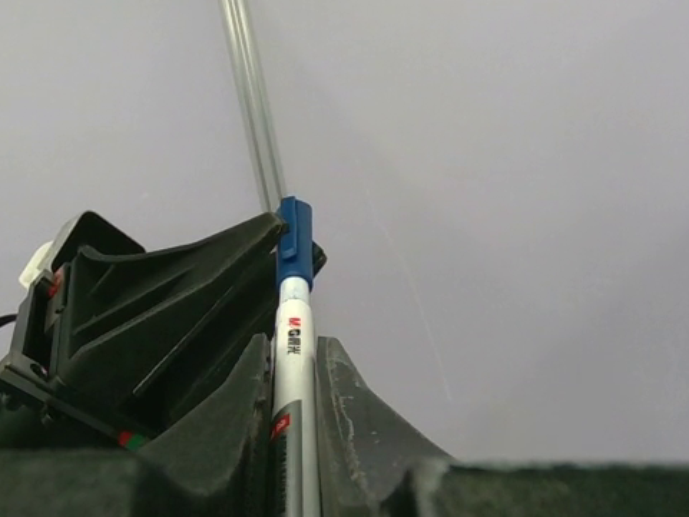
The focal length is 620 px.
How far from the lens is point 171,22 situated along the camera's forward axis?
906 mm

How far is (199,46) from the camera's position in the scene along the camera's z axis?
943 millimetres

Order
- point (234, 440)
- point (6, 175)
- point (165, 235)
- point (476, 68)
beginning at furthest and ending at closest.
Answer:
1. point (165, 235)
2. point (476, 68)
3. point (6, 175)
4. point (234, 440)

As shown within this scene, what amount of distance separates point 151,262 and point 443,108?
2.034 ft

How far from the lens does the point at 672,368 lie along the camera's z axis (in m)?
0.662

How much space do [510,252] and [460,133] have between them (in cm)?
15.8

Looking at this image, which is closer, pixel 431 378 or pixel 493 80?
pixel 493 80

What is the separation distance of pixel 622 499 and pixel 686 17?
0.706 meters

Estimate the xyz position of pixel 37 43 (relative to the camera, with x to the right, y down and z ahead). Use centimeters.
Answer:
(-38.0, -26.6, 74.6)

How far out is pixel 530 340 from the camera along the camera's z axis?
2.464ft

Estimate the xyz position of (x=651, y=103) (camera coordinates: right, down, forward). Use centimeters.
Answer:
(30.6, -15.5, 64.5)

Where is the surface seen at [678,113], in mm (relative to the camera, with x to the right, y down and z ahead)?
(325, -141, 631)

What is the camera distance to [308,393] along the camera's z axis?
12.3 cm

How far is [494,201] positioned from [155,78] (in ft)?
1.632

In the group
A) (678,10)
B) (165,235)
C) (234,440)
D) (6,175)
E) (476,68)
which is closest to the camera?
(234,440)

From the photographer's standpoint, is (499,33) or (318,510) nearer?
(318,510)

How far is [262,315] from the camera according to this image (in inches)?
7.88

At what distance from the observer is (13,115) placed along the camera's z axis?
0.707 metres

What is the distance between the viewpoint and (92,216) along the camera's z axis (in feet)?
0.987

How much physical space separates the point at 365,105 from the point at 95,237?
2.008 feet

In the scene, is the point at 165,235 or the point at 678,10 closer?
the point at 678,10

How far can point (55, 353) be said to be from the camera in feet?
0.655

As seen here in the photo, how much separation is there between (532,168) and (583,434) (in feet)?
1.031
